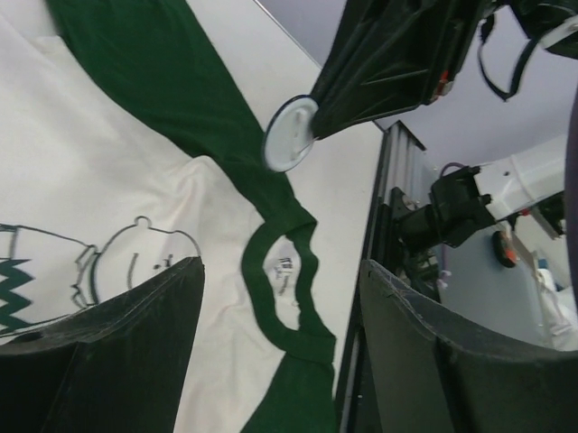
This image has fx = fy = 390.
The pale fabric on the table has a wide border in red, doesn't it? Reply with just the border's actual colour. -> Green
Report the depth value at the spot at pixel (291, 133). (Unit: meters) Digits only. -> 0.206
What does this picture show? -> A wrist camera looks past dark gripper fingers at a pale garment-like cloth with dark green trim and line drawings, lying on a light table with black robotic equipment nearby.
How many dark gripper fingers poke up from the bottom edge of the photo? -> There are two dark gripper fingers at the bottom edge.
